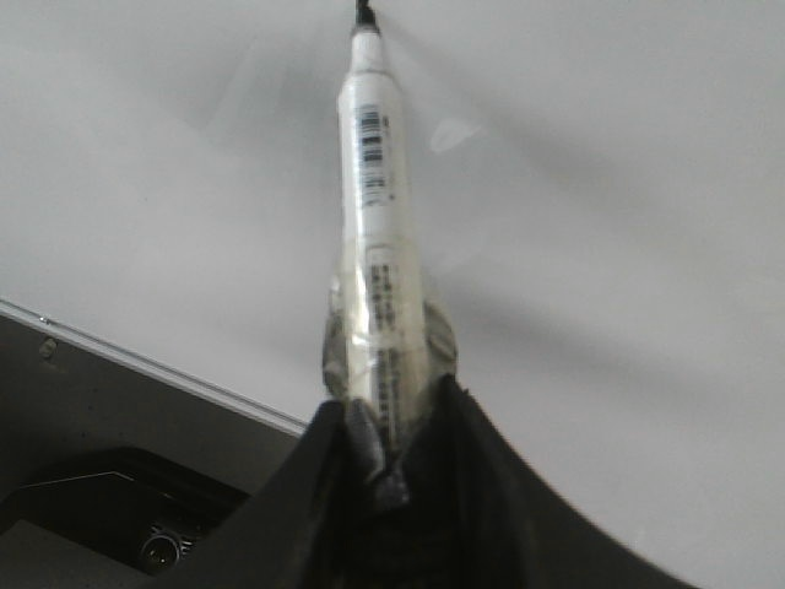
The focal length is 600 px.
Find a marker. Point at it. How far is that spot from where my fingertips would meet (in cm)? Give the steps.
Where the fingertips would meet: at (404, 446), depth ≈ 11.7 cm
Marker: at (380, 264), depth ≈ 11.6 cm
Ahead = object depth − fingertip depth = 11.6 − 11.7 = -0.1 cm
Right of the fingertips ≈ -0.5 cm
Down from the fingertips ≈ -3.5 cm
Straight-line distance = √(ahead² + right² + down²) = √((-0.1)² + (-0.5)² + (-3.5)²) = 3.5 cm
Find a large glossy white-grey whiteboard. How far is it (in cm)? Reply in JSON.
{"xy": [597, 141], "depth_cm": 15.5}
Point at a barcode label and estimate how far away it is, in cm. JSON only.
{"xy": [369, 117], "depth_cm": 12.8}
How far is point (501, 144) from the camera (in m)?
0.17
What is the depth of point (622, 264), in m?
0.18
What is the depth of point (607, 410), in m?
0.23
